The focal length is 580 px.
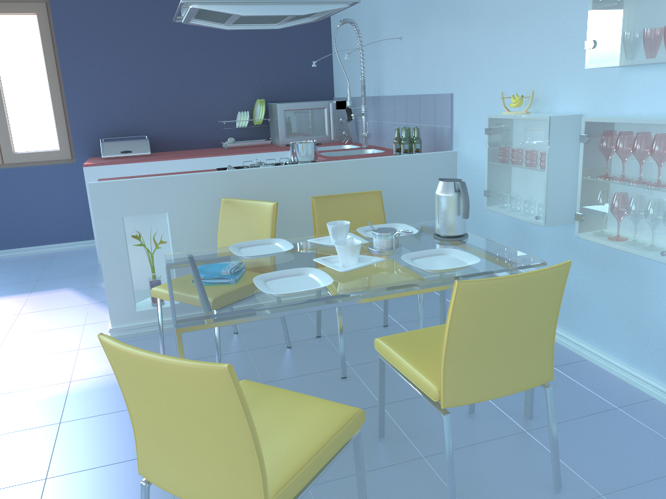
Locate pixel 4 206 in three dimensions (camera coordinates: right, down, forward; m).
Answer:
(-2.63, -0.35, 4.62)

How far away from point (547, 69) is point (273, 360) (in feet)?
5.76

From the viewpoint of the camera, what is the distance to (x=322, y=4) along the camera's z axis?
9.52 feet

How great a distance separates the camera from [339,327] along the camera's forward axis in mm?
2365

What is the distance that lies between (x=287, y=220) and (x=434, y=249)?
1246 mm

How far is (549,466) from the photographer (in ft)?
5.86

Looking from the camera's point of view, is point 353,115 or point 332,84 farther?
point 332,84

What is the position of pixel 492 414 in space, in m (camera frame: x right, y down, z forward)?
(0.58, 0.60, 2.09)

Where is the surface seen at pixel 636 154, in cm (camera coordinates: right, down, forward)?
(100, -31, 190)

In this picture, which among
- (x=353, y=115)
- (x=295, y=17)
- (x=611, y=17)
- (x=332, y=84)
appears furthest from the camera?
(x=332, y=84)

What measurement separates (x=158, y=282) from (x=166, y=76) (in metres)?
2.46

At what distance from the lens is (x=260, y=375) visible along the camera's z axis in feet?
8.11

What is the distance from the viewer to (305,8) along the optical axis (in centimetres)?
288

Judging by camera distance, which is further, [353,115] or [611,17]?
[353,115]

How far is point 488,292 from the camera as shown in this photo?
1410mm

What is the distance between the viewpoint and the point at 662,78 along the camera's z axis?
1.95 meters

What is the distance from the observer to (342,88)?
16.4 ft

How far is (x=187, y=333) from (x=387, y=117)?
2.14 m

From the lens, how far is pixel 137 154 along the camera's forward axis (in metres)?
4.53

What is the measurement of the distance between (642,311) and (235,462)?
1.71 m

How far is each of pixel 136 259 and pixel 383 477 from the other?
2029mm

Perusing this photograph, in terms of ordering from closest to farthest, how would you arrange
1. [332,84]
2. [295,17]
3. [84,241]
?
[295,17], [84,241], [332,84]

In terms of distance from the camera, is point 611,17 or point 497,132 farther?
point 497,132
